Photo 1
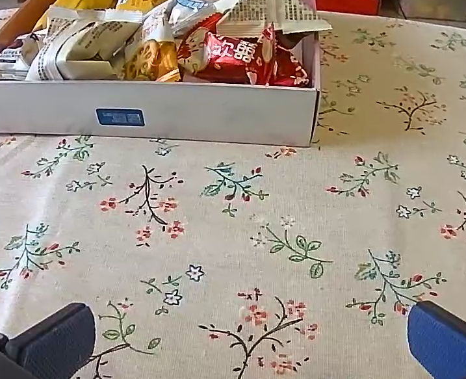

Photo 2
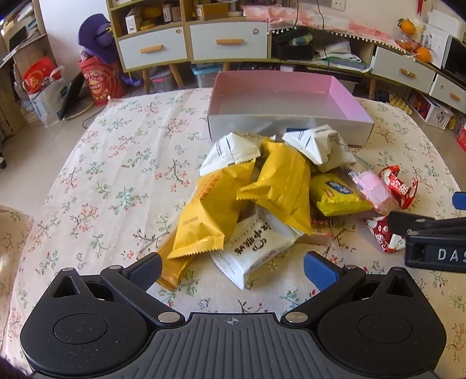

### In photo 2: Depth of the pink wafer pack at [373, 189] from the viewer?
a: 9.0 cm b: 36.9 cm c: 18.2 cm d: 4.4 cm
c

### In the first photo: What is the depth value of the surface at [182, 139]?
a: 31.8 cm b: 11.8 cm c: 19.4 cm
a

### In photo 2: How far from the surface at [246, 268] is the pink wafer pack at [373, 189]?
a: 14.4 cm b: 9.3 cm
a

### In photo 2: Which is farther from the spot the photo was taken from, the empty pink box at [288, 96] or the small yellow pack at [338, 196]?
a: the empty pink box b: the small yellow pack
a

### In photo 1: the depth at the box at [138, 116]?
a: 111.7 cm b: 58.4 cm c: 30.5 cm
c

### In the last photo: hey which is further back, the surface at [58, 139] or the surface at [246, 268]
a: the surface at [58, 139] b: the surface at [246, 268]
a

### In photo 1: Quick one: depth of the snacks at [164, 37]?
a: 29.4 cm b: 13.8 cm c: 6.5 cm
a

